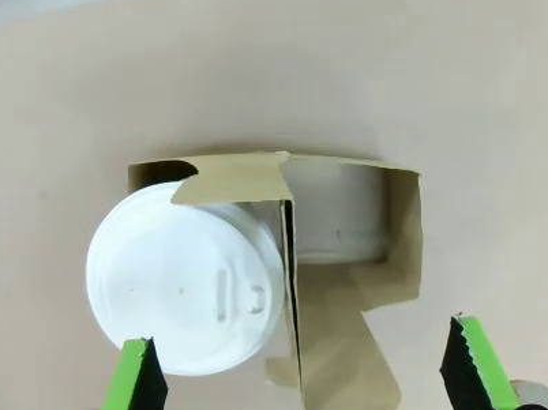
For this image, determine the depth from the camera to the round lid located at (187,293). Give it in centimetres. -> ~20.6 centimetres.
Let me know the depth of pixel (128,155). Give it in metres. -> ~0.376 metres.
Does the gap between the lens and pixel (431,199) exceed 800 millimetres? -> No.
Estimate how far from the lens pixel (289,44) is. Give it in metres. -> ~0.370 metres.
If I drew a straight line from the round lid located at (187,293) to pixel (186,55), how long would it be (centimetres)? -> ~22.7 centimetres.
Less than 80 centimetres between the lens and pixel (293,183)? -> Yes.
